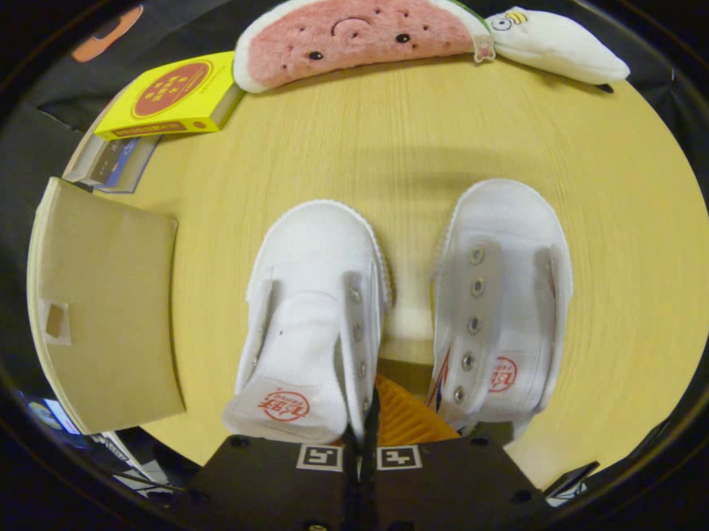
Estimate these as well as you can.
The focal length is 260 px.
(1) The point at (187, 334): less than 17 cm from camera?
[a] Yes
[b] No
Solution: b
(2) Tell me the distance from the viewpoint to the point at (180, 352).
[a] 21 cm
[b] 5 cm
[c] 10 cm
[d] 2 cm
Solution: a
(3) is the point at (588, 213) further away than 8 cm from cam
[a] No
[b] Yes
Solution: b
(4) Under 12 cm from the camera, the point at (350, 140)?
[a] Yes
[b] No
Solution: b
(5) Estimate the real-world distance between the point at (341, 88) and the point at (175, 334).
[a] 12 cm
[b] 35 cm
[c] 60 cm
[d] 21 cm
Solution: b
(6) Tell me the distance from the viewpoint to the point at (175, 334).
[a] 3 cm
[b] 22 cm
[c] 11 cm
[d] 6 cm
Solution: b
(7) Depth reading at the point at (341, 88)?
[a] 49 cm
[b] 23 cm
Solution: b
(8) How much distance separates the camera from the point at (173, 314)?
[a] 22 cm
[b] 45 cm
Solution: a
